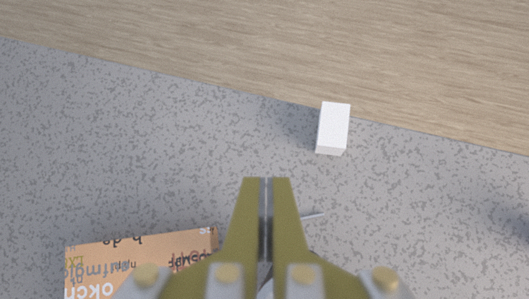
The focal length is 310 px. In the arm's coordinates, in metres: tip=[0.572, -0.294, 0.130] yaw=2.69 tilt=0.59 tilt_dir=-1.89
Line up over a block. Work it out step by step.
Block: at (332, 128)
Where the gripper would land: (283, 212)
Offset right in the picture ≈ 0.043 m
Offset up in the picture ≈ 0.070 m
Picture right, in the arm's axes = (cos(yaw), sin(yaw)) = (cos(2.69), sin(2.69)) = (-0.900, 0.436)
Picture up, in the arm's axes = (-sin(yaw), cos(yaw)) = (-0.436, -0.900)
Move = offset right × picture right + offset up × picture up = 0.043 × (-0.900, 0.436) + 0.070 × (-0.436, -0.900) = (-0.069, -0.044) m
Goal = tip + move = (0.572, -0.294) + (-0.069, -0.044) = (0.503, -0.338) m
Distance to move = √((-0.069)² + (-0.044)²) = 0.082 m
Lined up before the move (within 0.02 m)? 0.082 ≥ 0.02, so no
